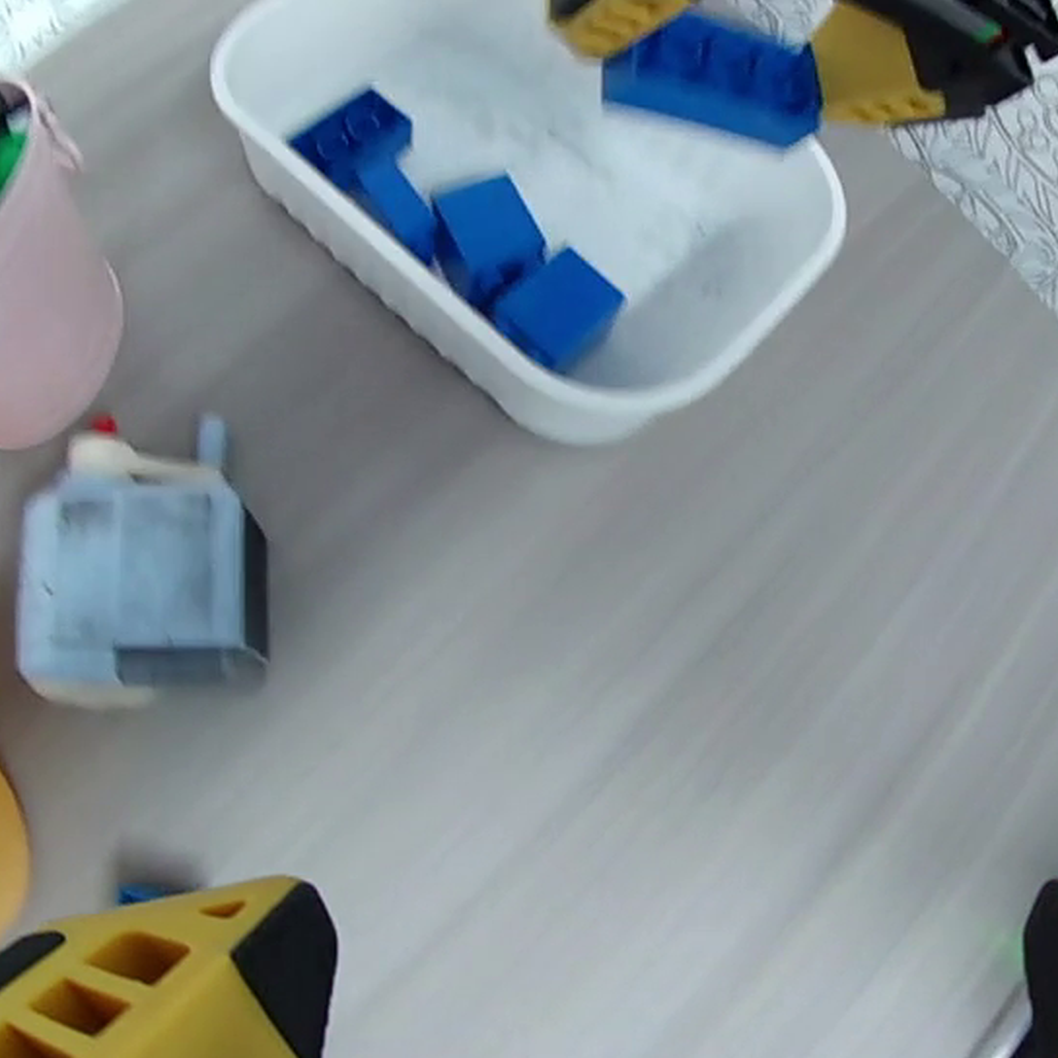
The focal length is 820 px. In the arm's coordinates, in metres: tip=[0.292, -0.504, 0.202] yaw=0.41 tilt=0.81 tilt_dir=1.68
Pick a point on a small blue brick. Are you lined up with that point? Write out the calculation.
Small blue brick: pixel (706, 72)
Spot straight below the gripper: (496, 847)
Error right in the picture ≈ 0.024 m
Error up in the picture ≈ 0.195 m
Picture right, in the arm's axes = (cos(yaw), sin(yaw)) = (cos(0.41), sin(0.41)) = (0.917, 0.399)
Picture up, in the arm's axes = (-sin(yaw), cos(yaw)) = (-0.399, 0.917)
Move = error right × picture right + error up × picture up = 0.024 × (0.917, 0.399) + 0.195 × (-0.399, 0.917) = (-0.056, 0.188) m
Target = tip + move = (0.292, -0.504) + (-0.056, 0.188) = (0.236, -0.316) m
Distance to move = √((-0.056)² + 0.188²) = 0.196 m
Lined up (within 0.02 m)? 0.196 ≥ 0.02, so no
